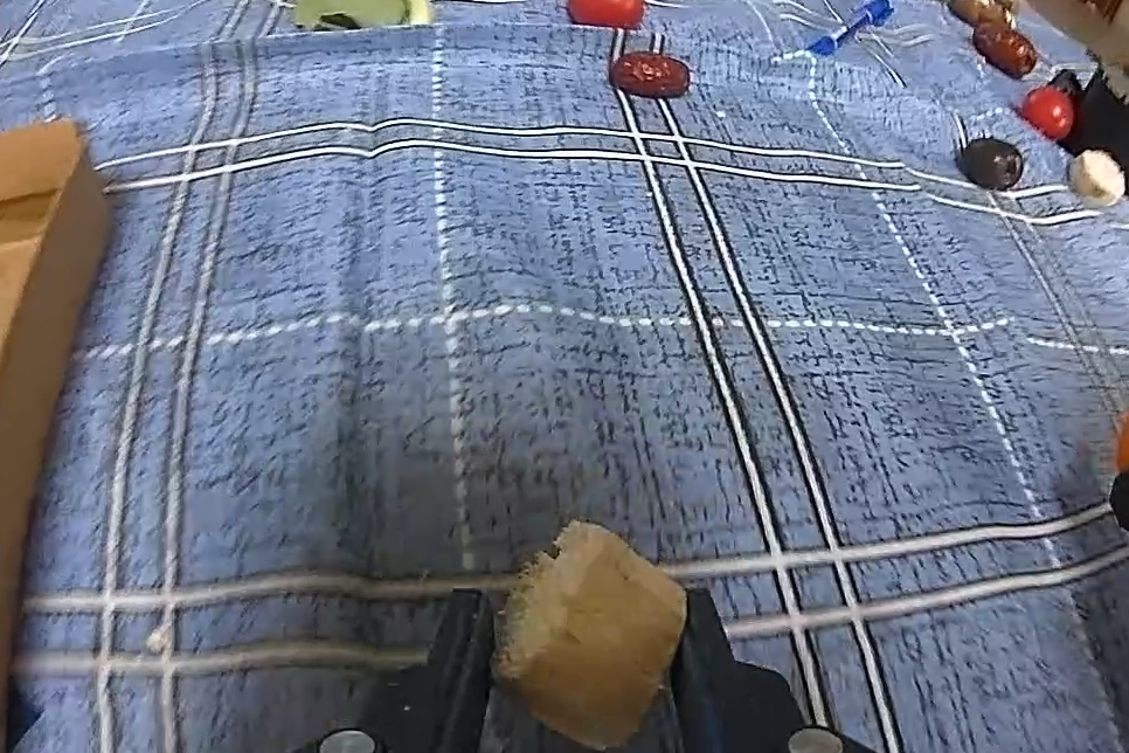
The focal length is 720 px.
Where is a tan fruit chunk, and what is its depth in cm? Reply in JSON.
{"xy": [591, 648], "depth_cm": 10.4}
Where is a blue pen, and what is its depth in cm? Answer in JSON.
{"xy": [863, 20], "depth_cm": 32.7}
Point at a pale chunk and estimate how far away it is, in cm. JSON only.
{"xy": [1099, 175], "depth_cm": 26.9}
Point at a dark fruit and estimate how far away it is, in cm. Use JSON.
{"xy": [994, 160], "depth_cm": 25.1}
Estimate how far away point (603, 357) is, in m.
0.18
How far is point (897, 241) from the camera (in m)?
0.23
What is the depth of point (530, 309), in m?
0.18
